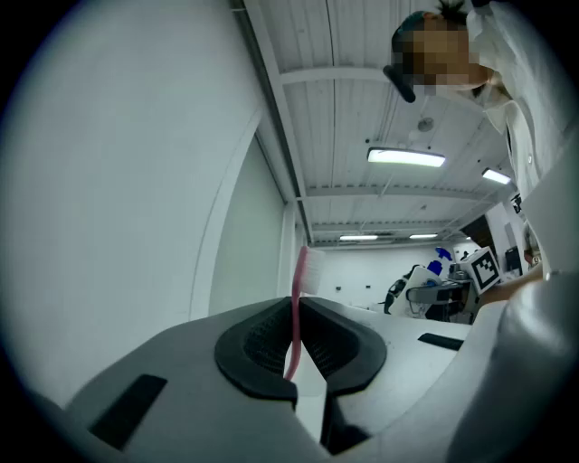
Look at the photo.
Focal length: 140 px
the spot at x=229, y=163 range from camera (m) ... 0.62
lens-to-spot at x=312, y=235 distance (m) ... 4.26
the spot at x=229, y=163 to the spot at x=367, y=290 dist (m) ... 4.99
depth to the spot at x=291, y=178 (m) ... 2.22
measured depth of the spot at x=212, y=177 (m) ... 0.51
